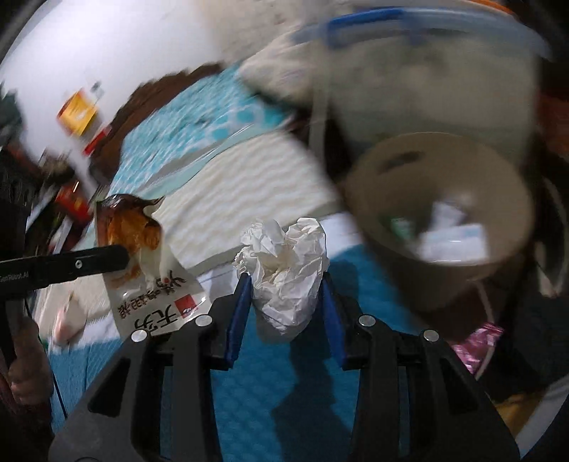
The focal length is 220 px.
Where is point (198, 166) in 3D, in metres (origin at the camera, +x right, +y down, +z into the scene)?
(-0.195, -0.143, 0.464)

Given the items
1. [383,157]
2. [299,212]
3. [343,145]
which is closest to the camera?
[299,212]

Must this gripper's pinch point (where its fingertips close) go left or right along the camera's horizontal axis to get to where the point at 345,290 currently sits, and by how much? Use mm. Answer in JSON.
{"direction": "right", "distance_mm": 41}

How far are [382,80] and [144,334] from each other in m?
0.394

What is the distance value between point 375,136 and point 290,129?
0.677 feet

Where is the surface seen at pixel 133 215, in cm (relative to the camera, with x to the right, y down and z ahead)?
(-11.6, -1.0, 14.0)

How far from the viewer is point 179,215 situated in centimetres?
31.7

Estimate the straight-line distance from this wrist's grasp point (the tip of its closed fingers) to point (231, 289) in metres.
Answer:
0.075

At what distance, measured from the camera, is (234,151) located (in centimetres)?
39.2

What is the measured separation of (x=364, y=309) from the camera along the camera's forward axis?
0.412 ft

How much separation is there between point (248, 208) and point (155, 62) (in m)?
2.408

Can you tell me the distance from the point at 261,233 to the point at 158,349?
77 mm

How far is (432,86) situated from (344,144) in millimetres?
334

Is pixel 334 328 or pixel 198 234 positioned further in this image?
pixel 198 234

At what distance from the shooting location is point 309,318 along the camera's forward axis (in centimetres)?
10.5

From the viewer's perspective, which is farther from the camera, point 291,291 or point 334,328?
point 291,291

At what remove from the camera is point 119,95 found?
1.422 m

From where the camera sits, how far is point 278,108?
59.9cm

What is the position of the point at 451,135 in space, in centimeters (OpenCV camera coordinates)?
(23.4, -12.9, 22.0)

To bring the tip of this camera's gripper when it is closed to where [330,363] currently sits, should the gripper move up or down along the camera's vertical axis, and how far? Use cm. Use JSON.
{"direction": "down", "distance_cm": 4.6}

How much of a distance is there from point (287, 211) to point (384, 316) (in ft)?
0.479

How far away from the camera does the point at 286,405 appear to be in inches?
4.05

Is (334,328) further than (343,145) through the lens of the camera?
No

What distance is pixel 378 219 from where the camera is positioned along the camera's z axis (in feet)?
0.969

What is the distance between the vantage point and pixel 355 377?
0.101m

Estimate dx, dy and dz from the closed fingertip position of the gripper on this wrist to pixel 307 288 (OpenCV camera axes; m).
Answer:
(0.010, -0.007, -0.025)

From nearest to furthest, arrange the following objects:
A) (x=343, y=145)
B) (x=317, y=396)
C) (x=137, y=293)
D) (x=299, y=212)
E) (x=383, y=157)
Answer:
(x=317, y=396)
(x=137, y=293)
(x=299, y=212)
(x=383, y=157)
(x=343, y=145)
